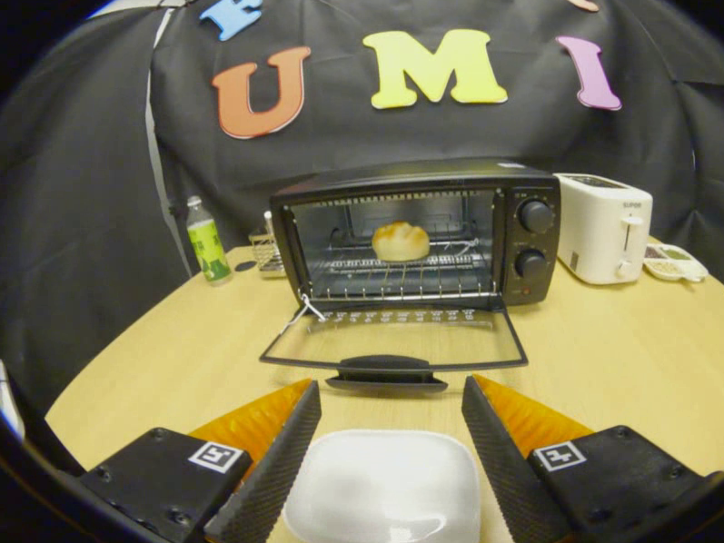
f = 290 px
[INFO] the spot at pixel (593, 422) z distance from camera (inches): 6.4
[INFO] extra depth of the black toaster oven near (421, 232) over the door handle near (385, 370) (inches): 5.1
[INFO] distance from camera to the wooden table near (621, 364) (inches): 8.0
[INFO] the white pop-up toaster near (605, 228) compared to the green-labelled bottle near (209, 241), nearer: white pop-up toaster
